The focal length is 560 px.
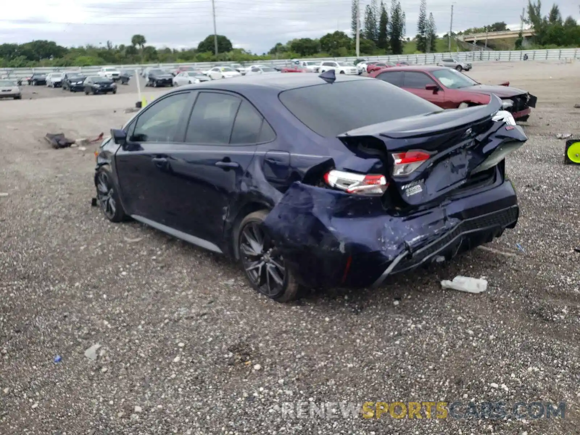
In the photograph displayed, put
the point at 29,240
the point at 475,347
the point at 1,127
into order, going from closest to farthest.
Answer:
the point at 475,347 → the point at 29,240 → the point at 1,127

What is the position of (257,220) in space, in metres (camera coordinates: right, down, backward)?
(-0.24, 0.02, -4.02)

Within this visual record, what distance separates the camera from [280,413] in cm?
295

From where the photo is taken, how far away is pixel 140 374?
11.1 ft

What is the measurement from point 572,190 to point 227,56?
76716 millimetres

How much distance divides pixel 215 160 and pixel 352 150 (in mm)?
1269

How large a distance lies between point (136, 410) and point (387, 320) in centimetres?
171

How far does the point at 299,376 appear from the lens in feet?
10.7

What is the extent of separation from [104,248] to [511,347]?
12.8ft

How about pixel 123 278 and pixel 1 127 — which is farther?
pixel 1 127

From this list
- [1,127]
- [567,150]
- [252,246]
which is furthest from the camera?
[1,127]

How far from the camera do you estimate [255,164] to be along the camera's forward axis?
4027 mm

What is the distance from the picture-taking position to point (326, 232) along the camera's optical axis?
351 centimetres

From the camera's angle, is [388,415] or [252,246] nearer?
[388,415]

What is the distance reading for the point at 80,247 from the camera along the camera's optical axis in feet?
18.5

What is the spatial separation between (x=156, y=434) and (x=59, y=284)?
2.35 metres

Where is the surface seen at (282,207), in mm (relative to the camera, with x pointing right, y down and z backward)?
(-50, -67, -3729)

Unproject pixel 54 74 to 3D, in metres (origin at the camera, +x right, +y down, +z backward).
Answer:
(-21.16, -12.80, -50.00)

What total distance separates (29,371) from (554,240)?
14.4ft

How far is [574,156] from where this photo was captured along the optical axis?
316 inches

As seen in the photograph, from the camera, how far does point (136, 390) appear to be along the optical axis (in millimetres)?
3217

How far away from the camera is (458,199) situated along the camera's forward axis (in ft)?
12.7
